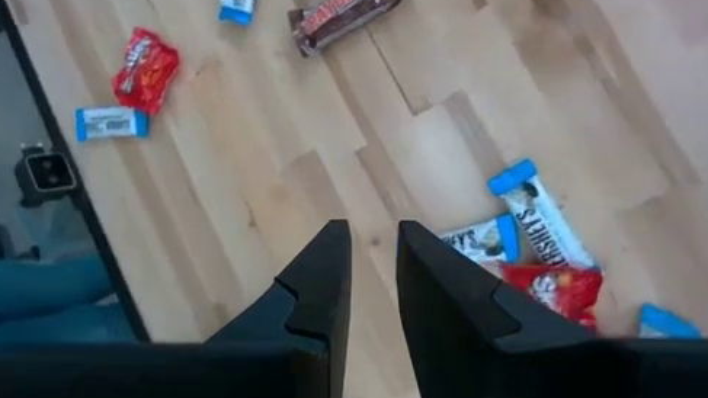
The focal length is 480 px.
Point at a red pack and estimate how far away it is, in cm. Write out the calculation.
Pixel: (141, 83)
Edges: (132, 107), (160, 40)
Apparent span = √((160 − 132)² + (107 − 40)²) = 73 px
Physical span ≈ 7.1 cm
Depth = focal length × physical span / apparent span = 480 × 7.1 / 73 = 46.7 cm
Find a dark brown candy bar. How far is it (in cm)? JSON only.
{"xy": [322, 23], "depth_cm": 38.0}
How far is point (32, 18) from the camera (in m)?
0.54
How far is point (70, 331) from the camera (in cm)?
106.3
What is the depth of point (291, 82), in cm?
41.5
